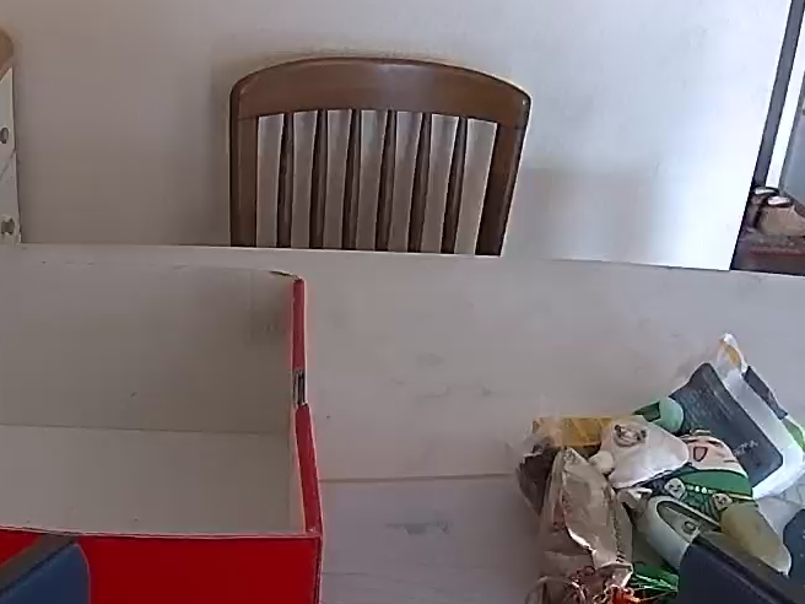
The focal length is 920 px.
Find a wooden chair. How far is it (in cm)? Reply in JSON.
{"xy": [394, 157], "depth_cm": 140.3}
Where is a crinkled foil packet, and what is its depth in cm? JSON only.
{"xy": [581, 513], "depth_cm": 43.7}
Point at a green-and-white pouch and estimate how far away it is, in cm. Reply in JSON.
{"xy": [746, 421], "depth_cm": 54.7}
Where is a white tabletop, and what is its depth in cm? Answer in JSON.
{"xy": [458, 354], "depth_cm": 67.5}
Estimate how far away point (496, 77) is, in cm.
144.3
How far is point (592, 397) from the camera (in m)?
0.638
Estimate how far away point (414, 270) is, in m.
0.787
